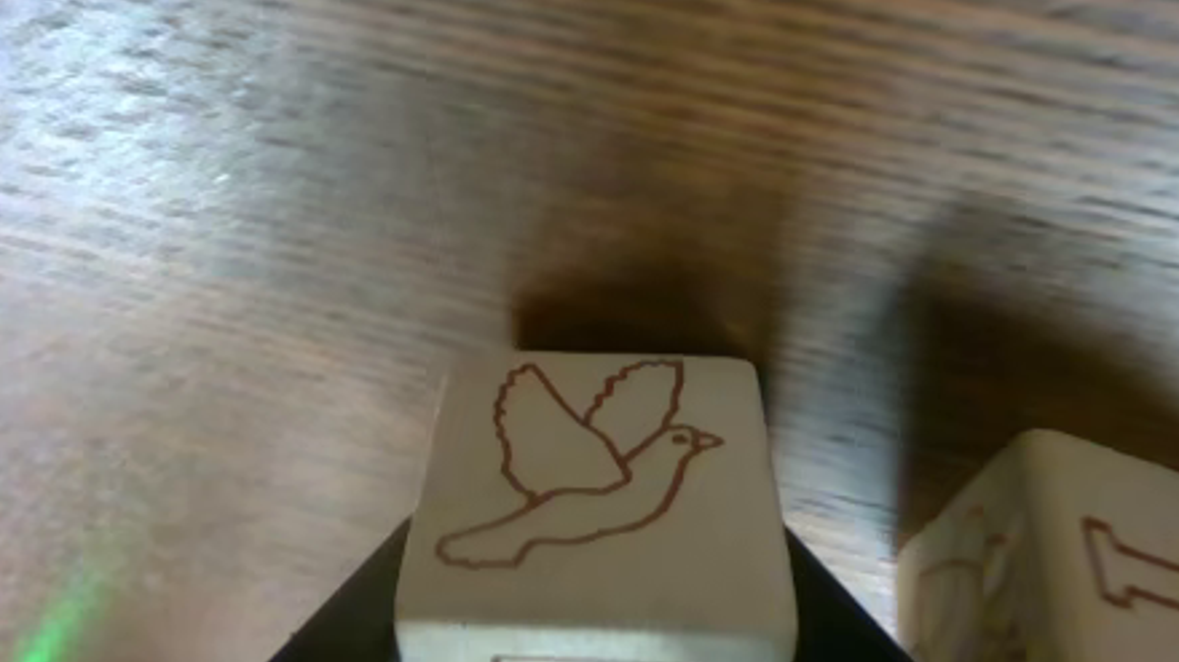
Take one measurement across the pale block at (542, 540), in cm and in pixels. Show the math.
Physical size ≈ 3.1 cm
Edge pixels: (408, 540), (783, 540)
Size in pixels = 783 − 408 = 375 px
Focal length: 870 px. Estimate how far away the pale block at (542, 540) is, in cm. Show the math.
Depth = focal length × physical size ÷ size in pixels = 870 × 3.1 ÷ 375 = 7.2 cm
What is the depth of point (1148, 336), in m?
0.07
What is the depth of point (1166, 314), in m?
0.07
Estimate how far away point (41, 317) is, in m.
0.11
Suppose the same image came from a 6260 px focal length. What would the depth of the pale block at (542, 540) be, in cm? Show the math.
Depth = focal length × physical size ÷ size in pixels = 6260 × 3.1 ÷ 375 = 51.7 cm
